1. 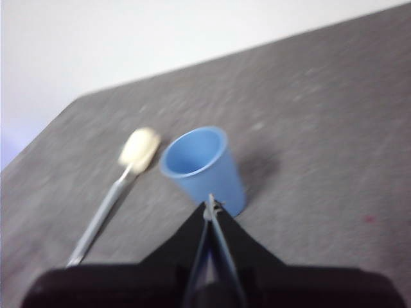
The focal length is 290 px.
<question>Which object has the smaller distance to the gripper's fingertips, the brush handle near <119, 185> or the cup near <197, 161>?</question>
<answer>The cup</answer>
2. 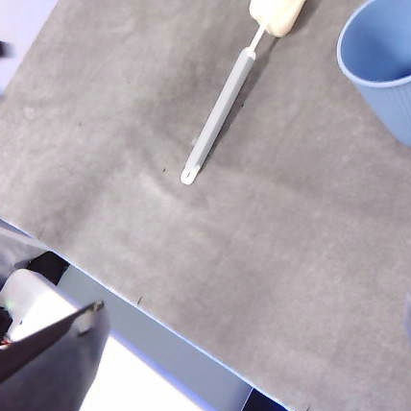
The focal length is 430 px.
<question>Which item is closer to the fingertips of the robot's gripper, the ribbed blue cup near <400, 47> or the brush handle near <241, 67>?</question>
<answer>The ribbed blue cup</answer>
